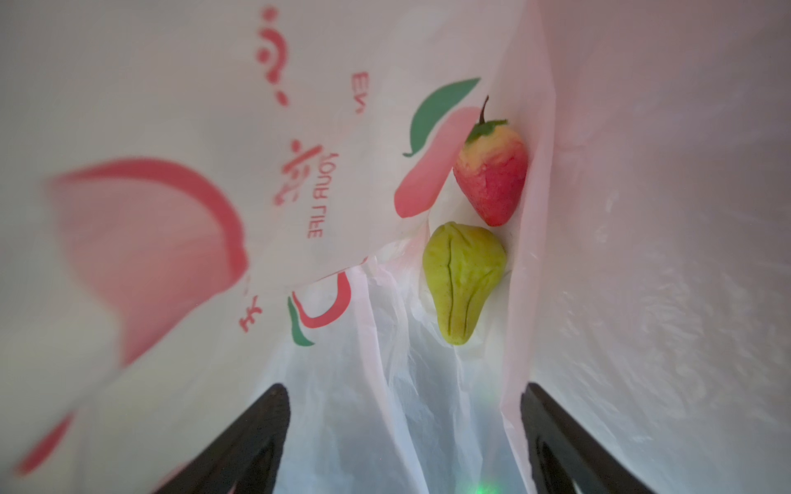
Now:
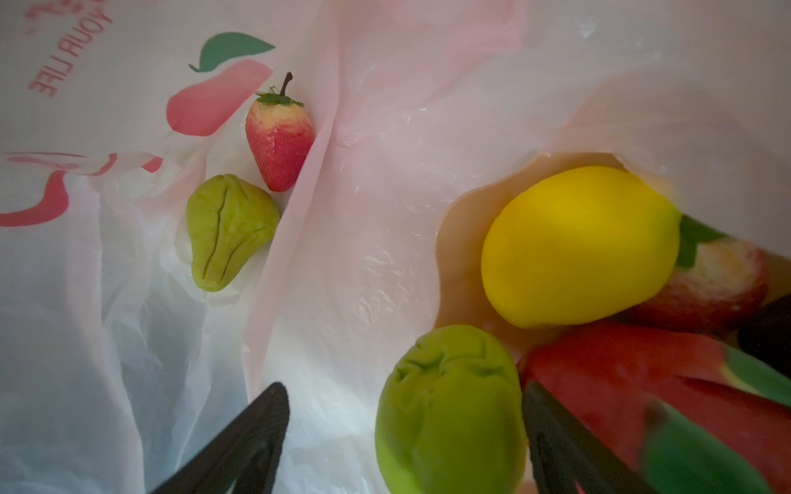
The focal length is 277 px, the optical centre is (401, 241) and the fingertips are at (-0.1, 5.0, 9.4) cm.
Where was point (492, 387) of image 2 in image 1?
out of view
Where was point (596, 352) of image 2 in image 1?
out of view
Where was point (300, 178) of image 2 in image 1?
[524, 206]
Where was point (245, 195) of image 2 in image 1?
[467, 242]
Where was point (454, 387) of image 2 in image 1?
out of view
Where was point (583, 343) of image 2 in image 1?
out of view
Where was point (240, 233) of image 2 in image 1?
[471, 283]
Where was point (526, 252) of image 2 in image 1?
out of view
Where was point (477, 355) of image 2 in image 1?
out of view
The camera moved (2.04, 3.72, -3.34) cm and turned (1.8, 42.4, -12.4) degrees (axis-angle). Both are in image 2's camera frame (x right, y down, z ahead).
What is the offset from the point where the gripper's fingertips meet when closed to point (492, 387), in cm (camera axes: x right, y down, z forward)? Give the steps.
Match in image 1: out of view, so can't triangulate
Estimated depth: about 10.2 cm
Right of the camera: about 3.3 cm
Down from the camera: about 5.1 cm
From the fingertips = (right, down, depth) - fingertips = (3.3, 5.1, 10.2) - (-0.1, 5.0, 9.4) = (3.4, 0.1, 0.8) cm
Is that point where the fingertips would close? maybe
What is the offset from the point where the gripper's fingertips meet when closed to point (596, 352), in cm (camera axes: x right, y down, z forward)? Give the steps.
Match in image 1: out of view, so can't triangulate
Estimated depth: about 11.7 cm
Right of the camera: about 8.2 cm
Down from the camera: about 4.4 cm
From the fingertips = (right, down, depth) - fingertips = (8.2, 4.4, 11.7) - (-0.1, 5.0, 9.4) = (8.3, -0.6, 2.3) cm
Is that point where the fingertips would close? no
